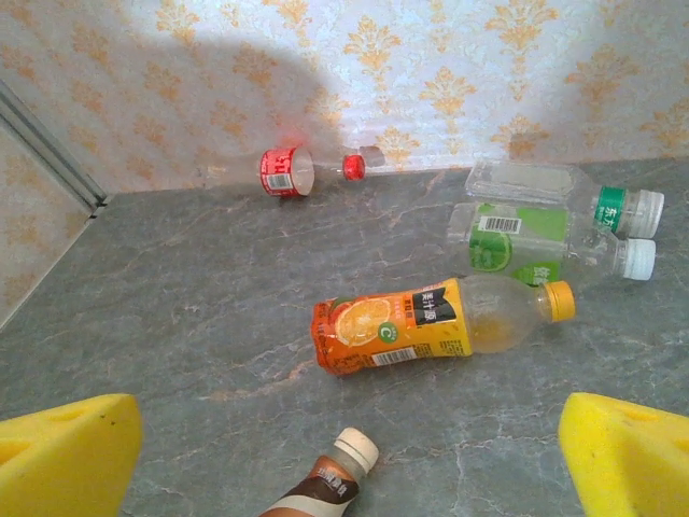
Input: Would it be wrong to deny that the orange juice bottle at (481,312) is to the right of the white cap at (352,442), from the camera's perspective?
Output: Yes
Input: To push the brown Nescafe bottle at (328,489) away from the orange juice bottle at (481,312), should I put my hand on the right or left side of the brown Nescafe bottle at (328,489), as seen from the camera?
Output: Right
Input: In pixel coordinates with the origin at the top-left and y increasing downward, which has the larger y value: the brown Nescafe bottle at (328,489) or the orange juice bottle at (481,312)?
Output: The brown Nescafe bottle
